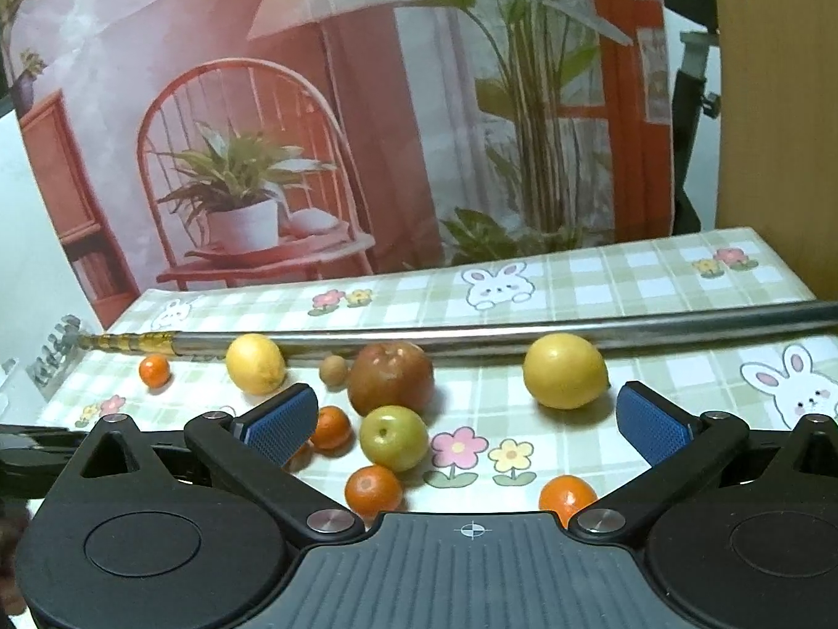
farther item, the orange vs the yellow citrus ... yellow citrus
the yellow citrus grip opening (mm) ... 59
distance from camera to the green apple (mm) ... 288
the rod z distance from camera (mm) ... 361
